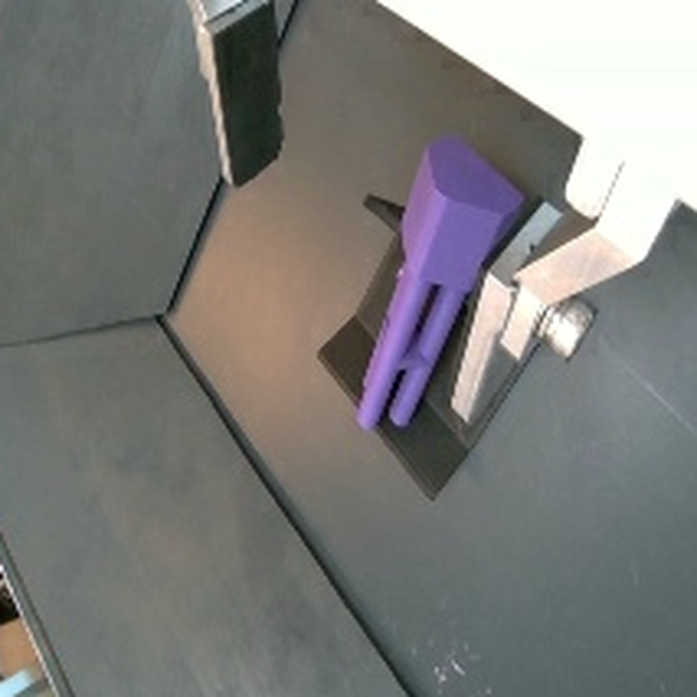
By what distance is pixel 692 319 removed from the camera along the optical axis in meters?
0.312

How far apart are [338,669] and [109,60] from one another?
0.425 m

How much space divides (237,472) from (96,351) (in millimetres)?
182

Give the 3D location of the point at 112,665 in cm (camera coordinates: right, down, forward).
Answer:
(-19.1, 19.3, 40.0)

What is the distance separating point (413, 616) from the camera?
40.9cm

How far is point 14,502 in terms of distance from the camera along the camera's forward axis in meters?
0.446

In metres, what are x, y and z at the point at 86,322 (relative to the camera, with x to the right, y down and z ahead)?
(-0.270, -0.020, 0.513)

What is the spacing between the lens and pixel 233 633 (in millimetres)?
414

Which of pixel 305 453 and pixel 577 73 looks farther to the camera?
pixel 305 453

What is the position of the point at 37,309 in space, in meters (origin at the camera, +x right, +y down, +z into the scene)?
(-0.315, -0.030, 0.501)

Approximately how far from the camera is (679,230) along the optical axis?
1.026 ft

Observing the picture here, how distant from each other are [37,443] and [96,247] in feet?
0.496

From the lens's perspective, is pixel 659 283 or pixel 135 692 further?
pixel 135 692

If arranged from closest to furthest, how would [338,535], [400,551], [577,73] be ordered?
[577,73] → [400,551] → [338,535]

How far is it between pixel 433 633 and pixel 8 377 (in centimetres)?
44.4

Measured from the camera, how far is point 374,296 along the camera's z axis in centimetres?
40.3

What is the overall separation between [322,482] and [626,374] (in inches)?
9.54

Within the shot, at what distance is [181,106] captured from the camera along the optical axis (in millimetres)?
445

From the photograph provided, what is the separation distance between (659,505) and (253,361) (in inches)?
12.86

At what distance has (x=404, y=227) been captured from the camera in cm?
29.9

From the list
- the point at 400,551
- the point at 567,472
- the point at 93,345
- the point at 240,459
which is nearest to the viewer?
the point at 567,472

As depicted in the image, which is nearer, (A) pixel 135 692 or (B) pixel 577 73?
(B) pixel 577 73

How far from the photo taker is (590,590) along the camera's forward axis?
13.60 inches
